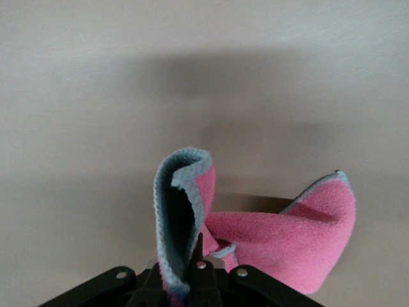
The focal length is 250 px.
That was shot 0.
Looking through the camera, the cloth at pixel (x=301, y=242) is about 181 millimetres away.
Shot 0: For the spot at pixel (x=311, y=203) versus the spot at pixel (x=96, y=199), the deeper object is the spot at pixel (x=96, y=199).
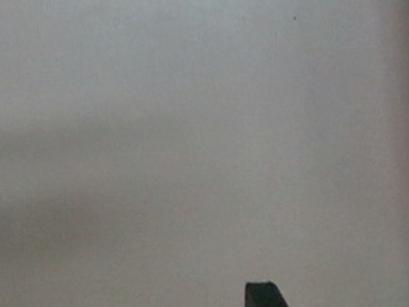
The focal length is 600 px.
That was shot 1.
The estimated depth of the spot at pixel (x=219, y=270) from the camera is 605 millimetres.
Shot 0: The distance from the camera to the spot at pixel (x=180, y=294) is 101 millimetres.
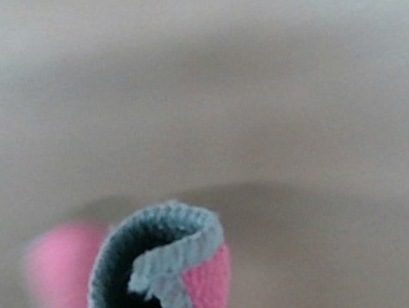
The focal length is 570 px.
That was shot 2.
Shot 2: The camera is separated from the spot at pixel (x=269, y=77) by 320 millimetres.
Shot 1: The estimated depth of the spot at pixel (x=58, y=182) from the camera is 568 millimetres.
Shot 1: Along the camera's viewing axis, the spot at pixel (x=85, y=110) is 558 millimetres out.
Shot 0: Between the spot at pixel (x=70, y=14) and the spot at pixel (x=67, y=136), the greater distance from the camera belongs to the spot at pixel (x=67, y=136).
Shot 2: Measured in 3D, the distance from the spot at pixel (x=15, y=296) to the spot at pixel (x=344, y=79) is 261 millimetres.
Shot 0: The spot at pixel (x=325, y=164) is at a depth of 185 millimetres.
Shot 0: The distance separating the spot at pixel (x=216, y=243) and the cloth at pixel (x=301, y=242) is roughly 64 millimetres.
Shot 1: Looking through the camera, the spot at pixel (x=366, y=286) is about 628 millimetres away.
